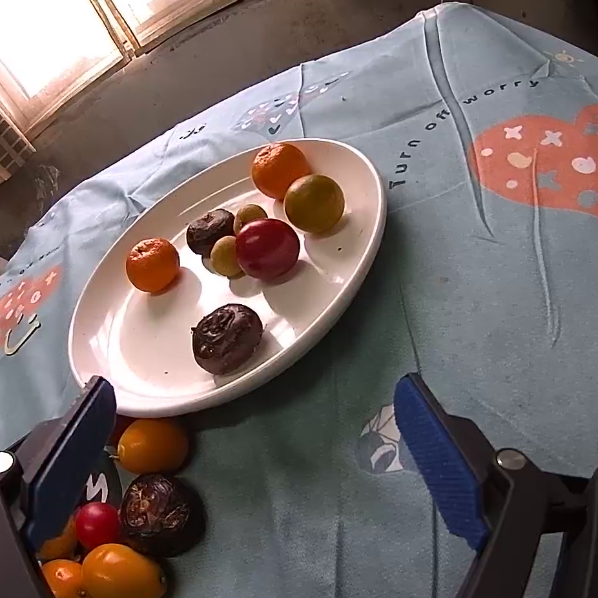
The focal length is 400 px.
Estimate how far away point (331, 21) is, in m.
0.870
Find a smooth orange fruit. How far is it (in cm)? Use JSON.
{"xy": [63, 575], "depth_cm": 14.3}
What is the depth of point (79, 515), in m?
0.176
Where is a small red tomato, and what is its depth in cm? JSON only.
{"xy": [268, 243], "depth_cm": 23.8}
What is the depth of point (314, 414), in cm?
18.2
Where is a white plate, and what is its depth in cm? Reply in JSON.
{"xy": [128, 336], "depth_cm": 29.2}
